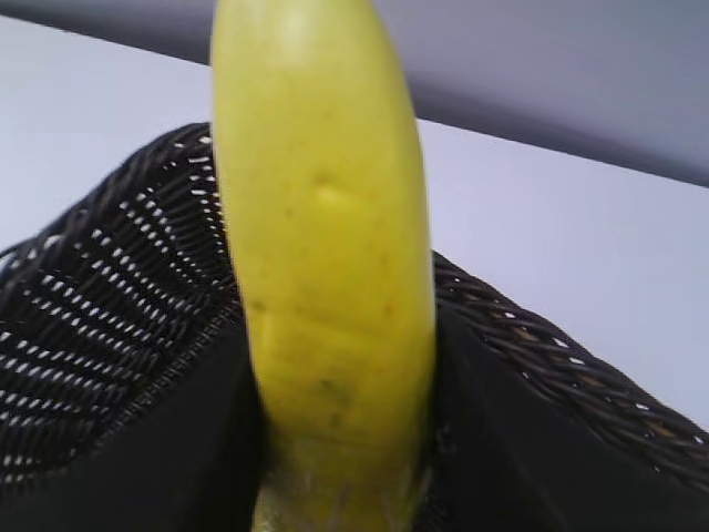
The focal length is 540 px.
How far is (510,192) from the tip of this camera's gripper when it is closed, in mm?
221

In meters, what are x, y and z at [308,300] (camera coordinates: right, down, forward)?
(-0.007, 0.008, 0.081)

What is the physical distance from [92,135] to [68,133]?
0.017 meters

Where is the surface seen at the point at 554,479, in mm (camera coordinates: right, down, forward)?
(24, 29, 68)

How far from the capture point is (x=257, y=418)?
93 mm

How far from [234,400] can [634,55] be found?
323mm

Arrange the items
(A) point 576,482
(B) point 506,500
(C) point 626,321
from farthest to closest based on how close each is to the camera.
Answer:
(C) point 626,321, (B) point 506,500, (A) point 576,482

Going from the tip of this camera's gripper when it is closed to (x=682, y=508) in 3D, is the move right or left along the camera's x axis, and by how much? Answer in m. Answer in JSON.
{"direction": "right", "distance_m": 0.036}

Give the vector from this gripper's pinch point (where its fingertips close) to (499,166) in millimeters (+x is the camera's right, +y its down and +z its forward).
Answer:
(86, -73, 205)

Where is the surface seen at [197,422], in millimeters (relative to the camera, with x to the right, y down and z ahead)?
(-23, 25, 79)

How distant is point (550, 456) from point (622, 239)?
25.1 cm

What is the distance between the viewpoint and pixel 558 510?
66 millimetres

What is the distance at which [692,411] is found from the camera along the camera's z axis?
242 mm

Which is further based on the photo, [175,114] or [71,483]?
[175,114]

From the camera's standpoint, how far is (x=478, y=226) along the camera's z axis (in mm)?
304

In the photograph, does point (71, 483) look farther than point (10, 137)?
No

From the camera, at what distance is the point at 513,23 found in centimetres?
32.9

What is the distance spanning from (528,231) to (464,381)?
8.74 inches

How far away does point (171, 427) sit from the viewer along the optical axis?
0.078 metres

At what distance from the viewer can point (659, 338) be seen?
0.850ft

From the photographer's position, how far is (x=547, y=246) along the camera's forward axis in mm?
293

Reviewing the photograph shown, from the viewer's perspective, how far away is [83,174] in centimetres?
34.5

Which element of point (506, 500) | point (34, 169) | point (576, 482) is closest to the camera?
point (576, 482)

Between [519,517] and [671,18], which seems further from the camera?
[671,18]

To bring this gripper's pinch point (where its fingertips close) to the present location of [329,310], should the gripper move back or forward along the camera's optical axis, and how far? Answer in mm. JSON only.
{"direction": "back", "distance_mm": 40}

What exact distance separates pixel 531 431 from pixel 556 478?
0.42 inches

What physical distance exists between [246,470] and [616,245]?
0.841 feet
